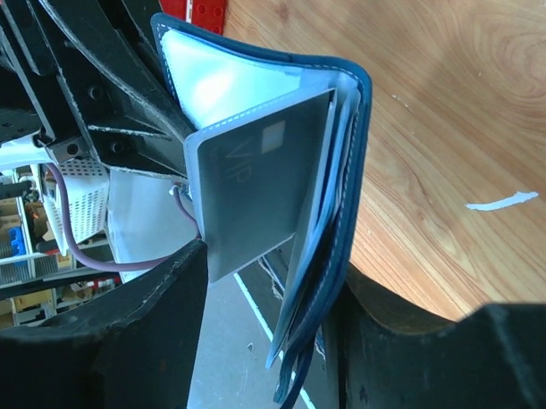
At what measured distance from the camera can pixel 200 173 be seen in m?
0.111

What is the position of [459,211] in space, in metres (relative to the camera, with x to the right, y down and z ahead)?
(0.098, 0.004, 0.199)

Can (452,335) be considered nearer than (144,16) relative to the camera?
Yes

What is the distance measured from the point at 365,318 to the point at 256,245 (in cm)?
7.5

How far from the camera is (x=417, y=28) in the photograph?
203 millimetres

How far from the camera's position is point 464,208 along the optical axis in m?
0.197

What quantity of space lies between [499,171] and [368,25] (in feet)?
0.379

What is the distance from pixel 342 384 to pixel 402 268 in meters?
0.158

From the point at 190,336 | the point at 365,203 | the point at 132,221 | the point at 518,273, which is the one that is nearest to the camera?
the point at 190,336

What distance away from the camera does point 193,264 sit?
123 mm

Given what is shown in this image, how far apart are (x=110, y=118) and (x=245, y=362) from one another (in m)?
0.321

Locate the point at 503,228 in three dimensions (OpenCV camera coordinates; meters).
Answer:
(0.111, 0.011, 0.182)

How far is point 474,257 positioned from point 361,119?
135mm

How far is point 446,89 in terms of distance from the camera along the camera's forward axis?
19.5 cm

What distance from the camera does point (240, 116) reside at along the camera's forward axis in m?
0.106

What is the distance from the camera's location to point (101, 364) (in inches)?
2.42

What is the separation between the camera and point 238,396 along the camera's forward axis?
0.452m

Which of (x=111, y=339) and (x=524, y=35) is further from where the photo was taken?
(x=524, y=35)

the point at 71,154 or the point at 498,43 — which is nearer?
the point at 498,43

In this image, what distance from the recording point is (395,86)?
22.0 cm

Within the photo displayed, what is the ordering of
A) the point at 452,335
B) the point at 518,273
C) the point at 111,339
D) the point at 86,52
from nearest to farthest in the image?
1. the point at 452,335
2. the point at 111,339
3. the point at 86,52
4. the point at 518,273

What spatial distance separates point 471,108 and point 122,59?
0.163 m

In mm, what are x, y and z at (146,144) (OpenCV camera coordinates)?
(-63, -30, 191)
